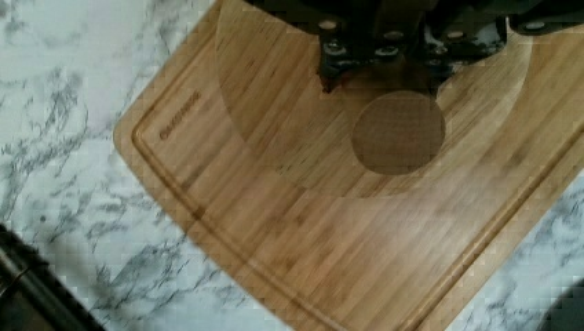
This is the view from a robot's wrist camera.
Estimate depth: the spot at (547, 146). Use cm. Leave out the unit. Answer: 29
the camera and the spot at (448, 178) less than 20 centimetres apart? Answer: No.
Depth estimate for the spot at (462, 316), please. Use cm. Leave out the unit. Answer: 31
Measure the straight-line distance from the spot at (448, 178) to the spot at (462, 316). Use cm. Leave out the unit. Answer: 10
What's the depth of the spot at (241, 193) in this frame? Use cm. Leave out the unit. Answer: 33
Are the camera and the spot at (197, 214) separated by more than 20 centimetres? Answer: Yes.
